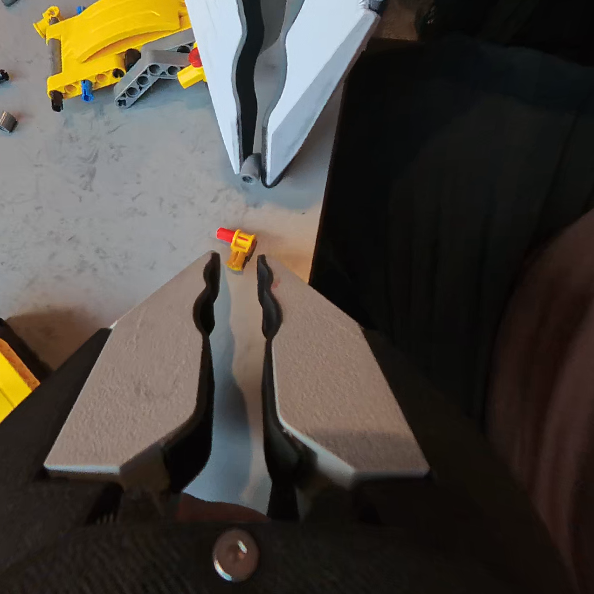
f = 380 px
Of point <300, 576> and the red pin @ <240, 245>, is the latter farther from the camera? yes
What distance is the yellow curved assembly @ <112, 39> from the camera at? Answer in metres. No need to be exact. roughly 0.15 metres
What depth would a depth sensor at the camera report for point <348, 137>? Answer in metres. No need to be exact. roughly 0.26 metres
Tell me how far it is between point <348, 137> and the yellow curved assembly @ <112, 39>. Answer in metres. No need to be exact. roughly 0.16 metres
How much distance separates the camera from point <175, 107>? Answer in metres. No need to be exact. roughly 0.17 metres
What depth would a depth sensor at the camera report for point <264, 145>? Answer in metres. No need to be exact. roughly 0.14 metres
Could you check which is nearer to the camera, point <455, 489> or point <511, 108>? point <455, 489>
